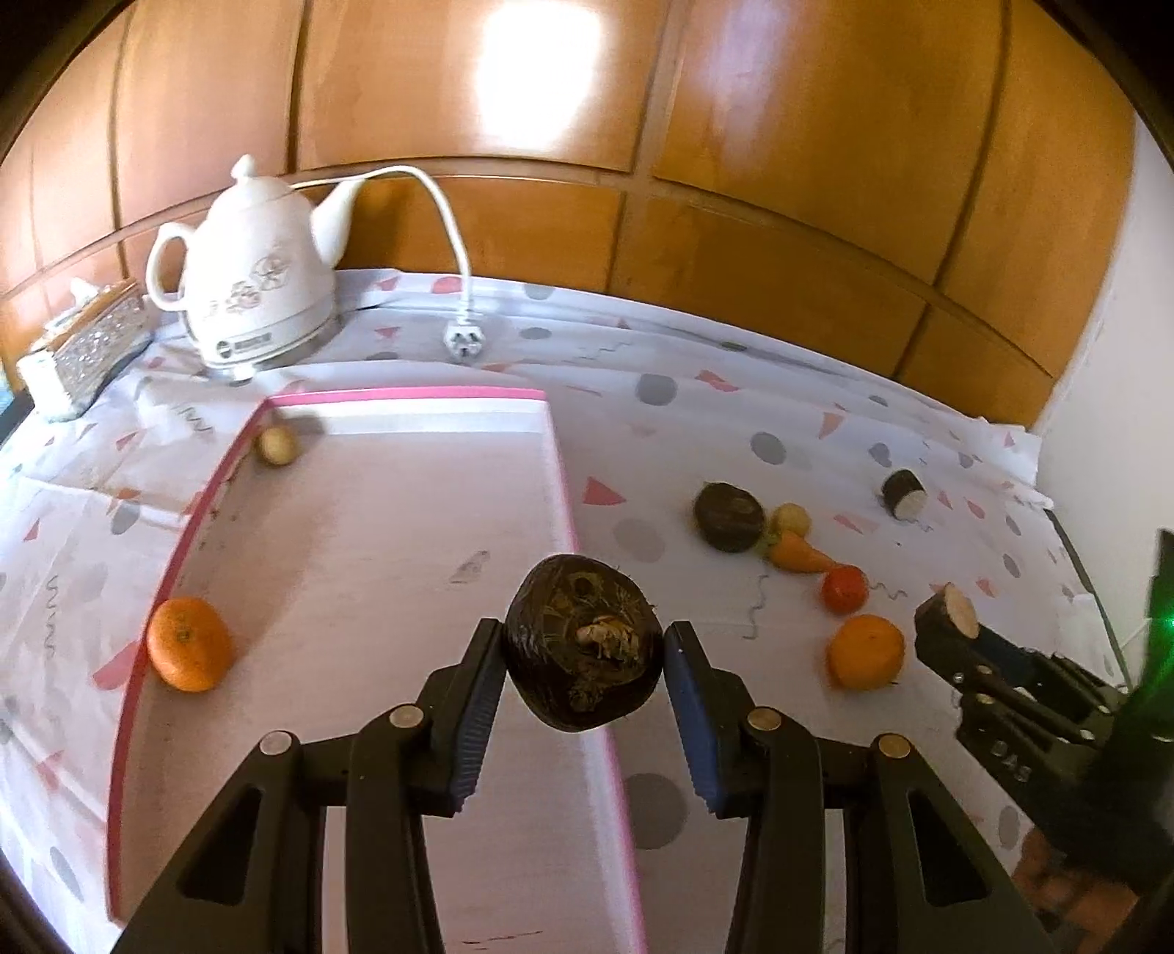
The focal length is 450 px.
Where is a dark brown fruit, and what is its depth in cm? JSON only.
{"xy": [585, 641], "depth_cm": 10.3}
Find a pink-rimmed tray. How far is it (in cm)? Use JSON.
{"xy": [352, 568], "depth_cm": 18.9}
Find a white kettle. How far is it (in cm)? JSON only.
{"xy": [263, 256], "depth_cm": 24.2}
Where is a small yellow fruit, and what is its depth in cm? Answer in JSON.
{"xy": [279, 448], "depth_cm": 21.5}
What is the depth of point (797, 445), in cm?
33.7
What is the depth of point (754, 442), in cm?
32.8
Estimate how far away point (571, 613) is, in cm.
10.7
